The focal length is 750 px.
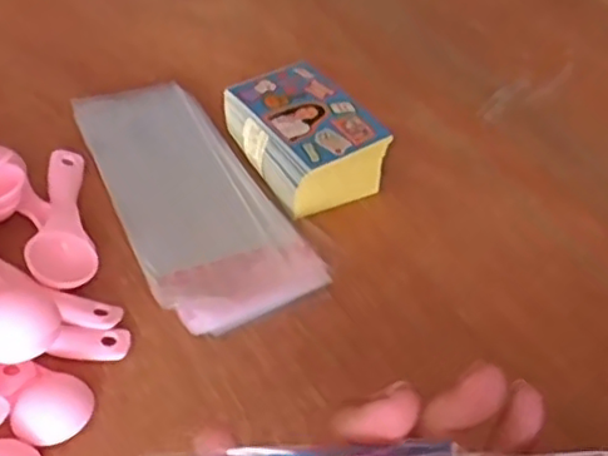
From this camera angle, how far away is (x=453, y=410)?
219 millimetres

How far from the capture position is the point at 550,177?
498 millimetres

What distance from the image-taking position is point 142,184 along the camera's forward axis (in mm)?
464

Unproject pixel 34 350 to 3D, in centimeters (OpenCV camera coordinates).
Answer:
(-12.7, 5.8, 35.5)

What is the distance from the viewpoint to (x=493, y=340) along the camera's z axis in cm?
40.7

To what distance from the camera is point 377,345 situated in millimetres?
395

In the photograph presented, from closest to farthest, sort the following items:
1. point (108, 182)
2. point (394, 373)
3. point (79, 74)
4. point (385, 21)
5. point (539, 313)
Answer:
point (394, 373) → point (539, 313) → point (108, 182) → point (79, 74) → point (385, 21)

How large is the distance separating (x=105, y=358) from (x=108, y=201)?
114 mm

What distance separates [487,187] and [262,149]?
14.7 centimetres

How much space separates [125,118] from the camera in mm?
508

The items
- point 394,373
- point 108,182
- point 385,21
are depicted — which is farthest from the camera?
point 385,21

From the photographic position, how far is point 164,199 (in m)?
0.46

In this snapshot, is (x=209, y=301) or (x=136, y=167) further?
(x=136, y=167)

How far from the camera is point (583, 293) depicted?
1.415 feet

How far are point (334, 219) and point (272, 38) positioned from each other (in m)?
0.22

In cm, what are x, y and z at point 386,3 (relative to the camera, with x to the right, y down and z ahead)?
(7.5, -20.4, 67.7)

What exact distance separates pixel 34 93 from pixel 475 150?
0.32m

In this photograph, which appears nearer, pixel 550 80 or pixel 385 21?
pixel 550 80

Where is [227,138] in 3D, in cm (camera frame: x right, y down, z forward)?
(-5.2, -6.0, 50.6)

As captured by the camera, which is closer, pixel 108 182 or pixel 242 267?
pixel 242 267

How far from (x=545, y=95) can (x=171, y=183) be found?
295 millimetres

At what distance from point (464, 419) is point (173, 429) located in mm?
179

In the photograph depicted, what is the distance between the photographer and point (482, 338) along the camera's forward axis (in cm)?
40.6
